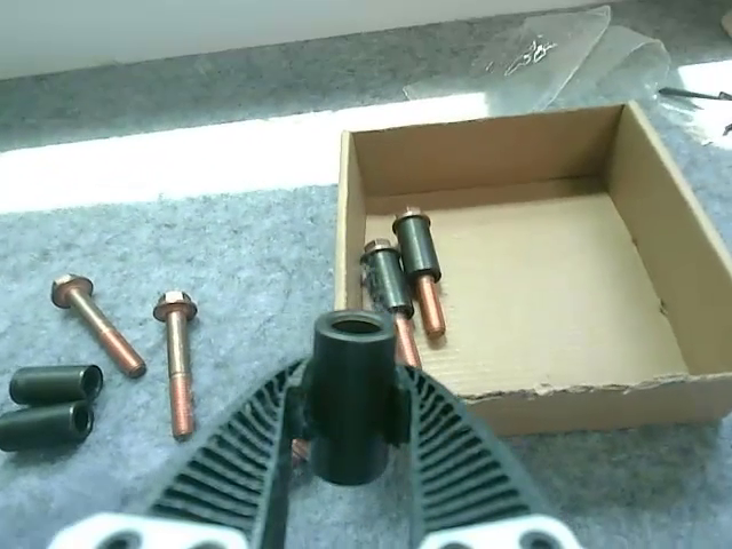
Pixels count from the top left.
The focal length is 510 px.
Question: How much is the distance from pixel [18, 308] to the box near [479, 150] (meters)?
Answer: 0.265

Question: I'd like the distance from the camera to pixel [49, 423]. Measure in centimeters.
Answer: 22.1

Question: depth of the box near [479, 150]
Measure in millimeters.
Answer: 283

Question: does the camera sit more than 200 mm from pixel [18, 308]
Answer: yes

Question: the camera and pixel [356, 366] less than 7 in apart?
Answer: yes

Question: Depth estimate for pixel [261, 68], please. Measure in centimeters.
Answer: 41.7

